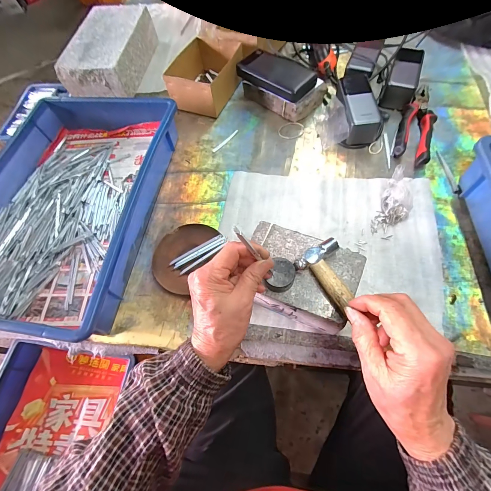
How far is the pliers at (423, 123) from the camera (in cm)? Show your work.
Edges: (429, 94), (414, 166)
Real size parallel to the image plane ~ 13.8 cm
Size in pixels = sqrt((429 - 414)**2 + (166 - 94)**2) = 74 px
Focal length ~ 270 px
Depth = focal length * real size / size in pixels = 270 * 13.8 / 74 = 50.4 cm
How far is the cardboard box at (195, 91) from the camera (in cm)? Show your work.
Edges: (199, 37), (199, 115)
Real size parallel to the image plane ~ 16.8 cm
Size in pixels = 115 - 37 = 78 px
Depth = focal length * real size / size in pixels = 270 * 16.8 / 78 = 58.2 cm
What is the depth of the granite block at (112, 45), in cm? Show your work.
Edges: (62, 51), (155, 50)
Real size parallel to the image plane ~ 21.8 cm
Size in pixels = sqrt((155 - 62)**2 + (51 - 50)**2) = 93 px
Depth = focal length * real size / size in pixels = 270 * 21.8 / 93 = 63.3 cm
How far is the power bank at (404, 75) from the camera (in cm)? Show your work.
Edges: (416, 49), (391, 110)
Real size parallel to the image plane ~ 13.3 cm
Size in pixels = sqrt((416 - 391)**2 + (110 - 49)**2) = 66 px
Depth = focal length * real size / size in pixels = 270 * 13.3 / 66 = 54.4 cm
